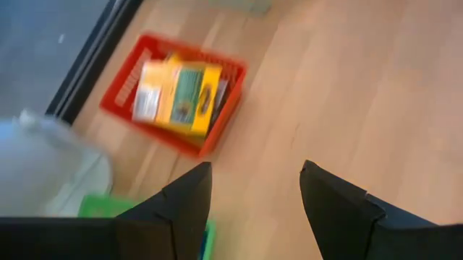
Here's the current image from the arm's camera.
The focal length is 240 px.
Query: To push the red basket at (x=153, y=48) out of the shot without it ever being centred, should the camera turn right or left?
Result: Right.
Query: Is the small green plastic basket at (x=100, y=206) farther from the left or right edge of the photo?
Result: Right.
